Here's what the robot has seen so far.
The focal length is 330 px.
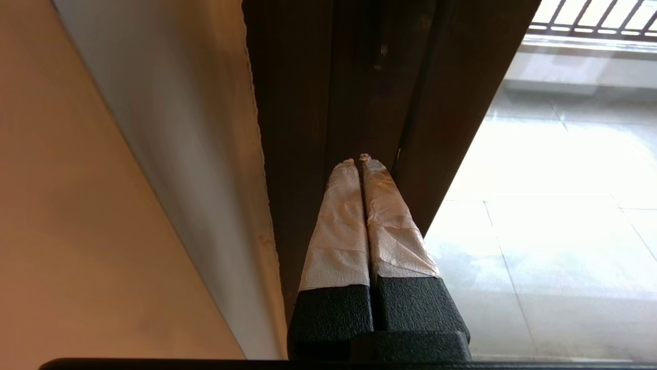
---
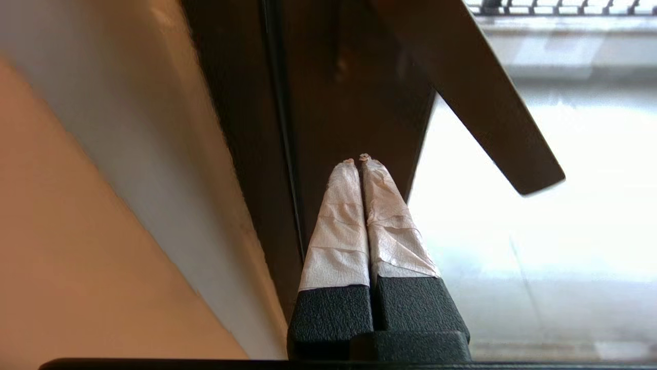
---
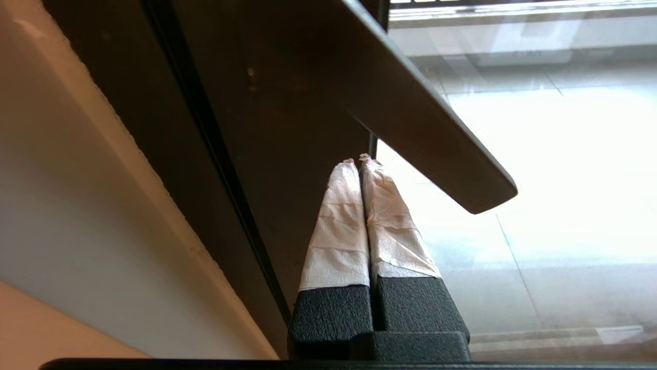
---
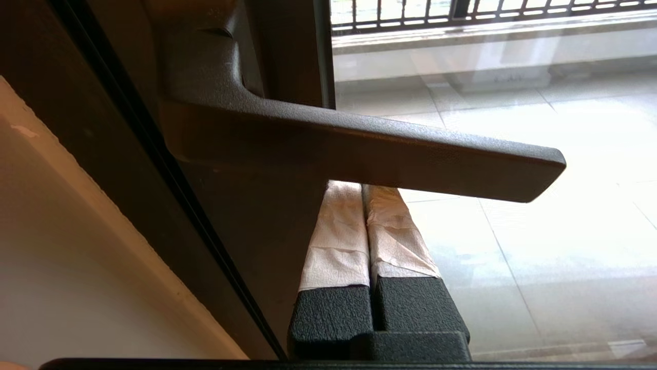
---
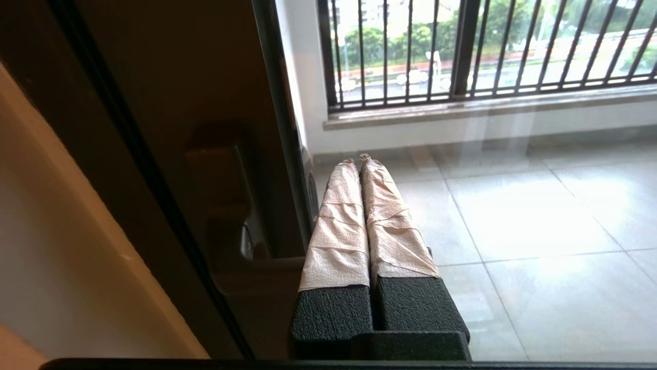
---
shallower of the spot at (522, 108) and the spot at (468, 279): the spot at (468, 279)
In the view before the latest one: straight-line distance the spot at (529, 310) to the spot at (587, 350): 0.6 feet
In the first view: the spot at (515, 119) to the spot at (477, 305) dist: 3.6 feet
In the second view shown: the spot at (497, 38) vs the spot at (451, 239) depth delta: 1.9 feet
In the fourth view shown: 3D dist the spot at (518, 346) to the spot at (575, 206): 2.2 feet
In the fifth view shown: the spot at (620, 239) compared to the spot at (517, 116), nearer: the spot at (620, 239)
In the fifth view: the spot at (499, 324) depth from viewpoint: 4.2 feet
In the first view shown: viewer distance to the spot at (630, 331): 3.6 feet
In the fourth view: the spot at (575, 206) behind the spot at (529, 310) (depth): 0.8 feet
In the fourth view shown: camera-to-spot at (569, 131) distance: 5.3 feet
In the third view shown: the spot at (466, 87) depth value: 5.7 feet
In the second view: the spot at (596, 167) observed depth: 4.9 feet
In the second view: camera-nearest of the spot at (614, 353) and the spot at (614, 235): the spot at (614, 353)
